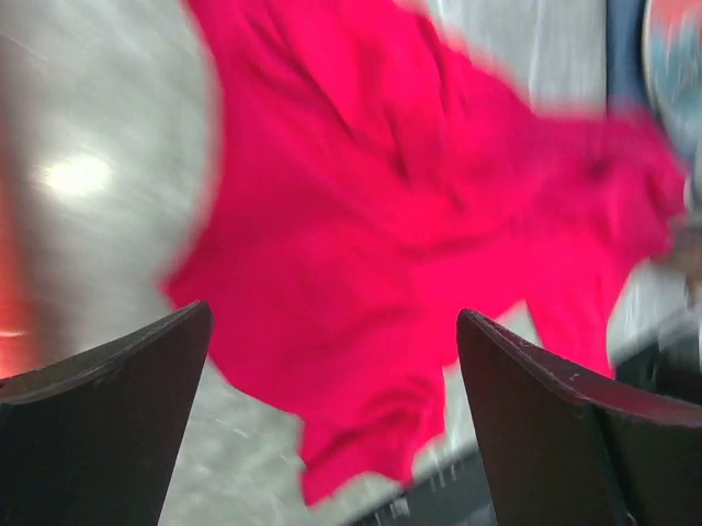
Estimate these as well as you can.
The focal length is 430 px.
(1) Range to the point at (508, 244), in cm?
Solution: Around 39.9 centimeters.
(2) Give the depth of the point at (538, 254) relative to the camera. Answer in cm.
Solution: Maybe 41.8 centimeters.
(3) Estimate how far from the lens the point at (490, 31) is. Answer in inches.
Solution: Its depth is about 14.6 inches.
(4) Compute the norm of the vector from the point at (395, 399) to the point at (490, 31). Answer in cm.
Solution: It comes to 32.8 centimeters.
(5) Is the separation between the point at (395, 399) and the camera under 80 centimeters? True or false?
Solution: true
